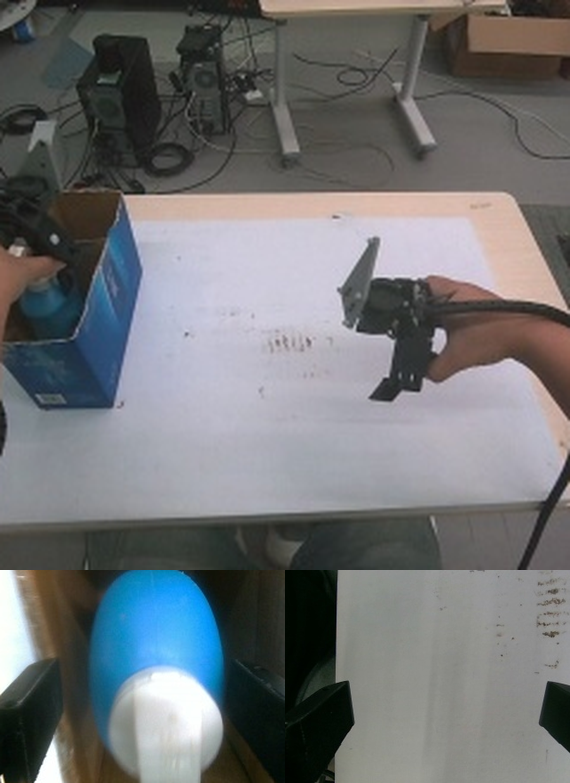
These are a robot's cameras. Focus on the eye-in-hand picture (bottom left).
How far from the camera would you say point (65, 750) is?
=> It's about 10.5 cm away.
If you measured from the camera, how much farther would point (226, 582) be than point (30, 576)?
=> Roughly 7.5 cm farther from the camera.
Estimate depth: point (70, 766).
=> I'd estimate 11.4 cm.
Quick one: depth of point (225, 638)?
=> Maybe 17.2 cm.
